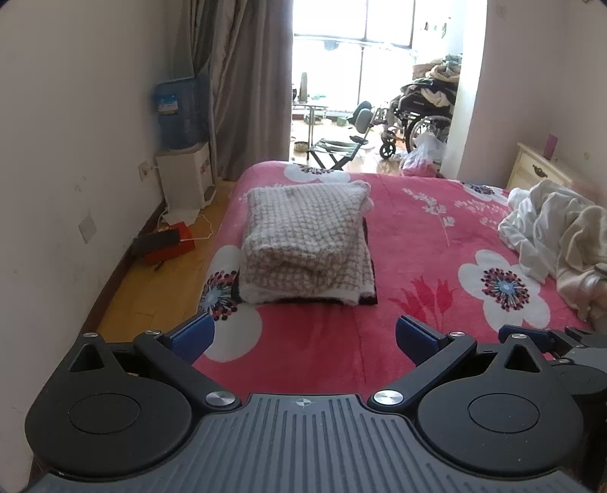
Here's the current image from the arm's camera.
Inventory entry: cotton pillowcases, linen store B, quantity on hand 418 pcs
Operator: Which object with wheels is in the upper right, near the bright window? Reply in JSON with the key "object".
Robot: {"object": "wheelchair"}
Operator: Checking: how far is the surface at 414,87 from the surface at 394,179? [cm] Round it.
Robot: Roughly 139 centimeters.
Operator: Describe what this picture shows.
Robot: A black gripper reaches toward a bed with a pink floral cover and a folded knit textile on it, in a room that opens onto a bright, cluttered window area.
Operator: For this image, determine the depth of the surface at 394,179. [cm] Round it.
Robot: Roughly 78 centimeters.
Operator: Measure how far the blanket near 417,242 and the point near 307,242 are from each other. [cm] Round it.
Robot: Roughly 29 centimeters.
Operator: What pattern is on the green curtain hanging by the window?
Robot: The curtain is grey and plain, not green.
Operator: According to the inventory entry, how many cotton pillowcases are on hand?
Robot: 418 pcs
